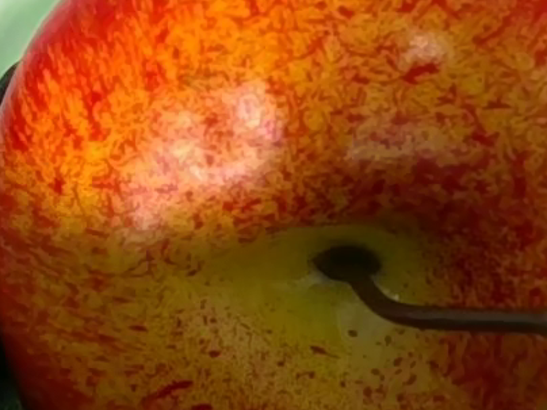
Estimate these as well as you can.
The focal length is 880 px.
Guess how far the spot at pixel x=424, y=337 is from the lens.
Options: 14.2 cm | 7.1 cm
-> 7.1 cm
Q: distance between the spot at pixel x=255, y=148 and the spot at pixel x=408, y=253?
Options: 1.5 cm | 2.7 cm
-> 1.5 cm
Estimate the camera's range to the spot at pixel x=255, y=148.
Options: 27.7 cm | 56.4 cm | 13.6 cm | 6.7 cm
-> 6.7 cm
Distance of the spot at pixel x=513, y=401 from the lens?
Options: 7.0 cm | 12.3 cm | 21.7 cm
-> 7.0 cm
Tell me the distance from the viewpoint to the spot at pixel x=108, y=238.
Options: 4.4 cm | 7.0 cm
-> 7.0 cm
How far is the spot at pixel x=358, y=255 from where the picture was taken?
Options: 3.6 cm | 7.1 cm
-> 7.1 cm
